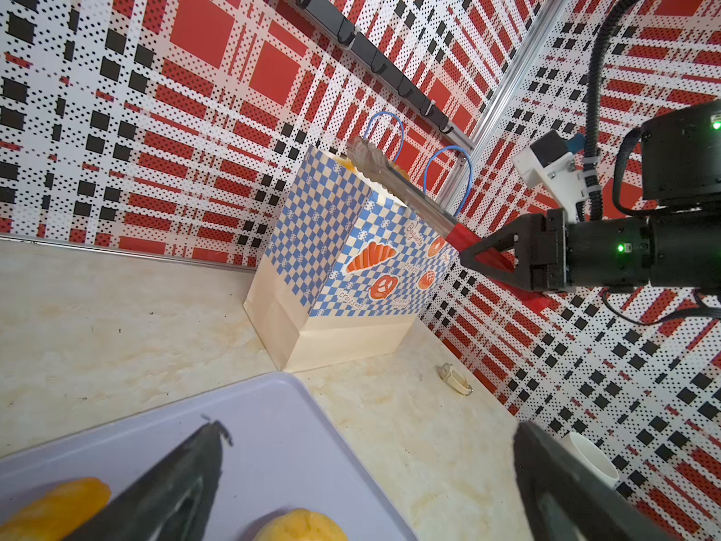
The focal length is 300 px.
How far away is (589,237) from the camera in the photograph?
253 mm

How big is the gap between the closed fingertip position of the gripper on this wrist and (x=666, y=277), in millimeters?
269

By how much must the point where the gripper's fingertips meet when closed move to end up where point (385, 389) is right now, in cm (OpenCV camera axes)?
(4.3, 14.1, 43.2)

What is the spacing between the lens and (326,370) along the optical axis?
19.36 inches

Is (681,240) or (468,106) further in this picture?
(468,106)

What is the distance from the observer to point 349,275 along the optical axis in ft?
1.319

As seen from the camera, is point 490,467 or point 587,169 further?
point 490,467

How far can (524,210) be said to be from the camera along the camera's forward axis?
2.479 feet

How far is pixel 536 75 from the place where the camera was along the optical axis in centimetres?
76.8

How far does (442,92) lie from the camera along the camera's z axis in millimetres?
712

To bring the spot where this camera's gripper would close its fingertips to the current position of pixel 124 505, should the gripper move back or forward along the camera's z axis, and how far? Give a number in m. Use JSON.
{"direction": "back", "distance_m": 0.032}

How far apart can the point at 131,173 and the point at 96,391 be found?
0.334 metres

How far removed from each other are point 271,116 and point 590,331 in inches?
29.95

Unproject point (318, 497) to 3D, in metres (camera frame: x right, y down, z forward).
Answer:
(-0.043, 0.219, 0.318)

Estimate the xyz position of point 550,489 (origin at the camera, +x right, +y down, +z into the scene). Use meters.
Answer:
(0.049, 0.052, 0.077)

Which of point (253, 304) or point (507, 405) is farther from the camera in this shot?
point (507, 405)

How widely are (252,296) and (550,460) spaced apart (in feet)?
1.579

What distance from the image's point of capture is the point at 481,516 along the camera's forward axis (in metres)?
0.398

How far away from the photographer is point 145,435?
0.954ft

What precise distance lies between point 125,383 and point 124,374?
11 mm

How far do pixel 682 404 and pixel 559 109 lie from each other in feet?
2.066

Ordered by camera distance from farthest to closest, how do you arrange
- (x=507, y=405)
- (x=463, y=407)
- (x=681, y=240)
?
(x=507, y=405), (x=463, y=407), (x=681, y=240)

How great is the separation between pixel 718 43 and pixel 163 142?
1005 mm

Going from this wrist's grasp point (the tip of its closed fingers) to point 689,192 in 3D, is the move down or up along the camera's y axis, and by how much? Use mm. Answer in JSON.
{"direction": "up", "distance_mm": 101}

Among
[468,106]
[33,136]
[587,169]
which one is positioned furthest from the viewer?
[468,106]

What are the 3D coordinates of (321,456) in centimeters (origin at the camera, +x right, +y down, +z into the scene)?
(-4.5, 20.3, 35.8)

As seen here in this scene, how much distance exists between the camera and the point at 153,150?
491 millimetres
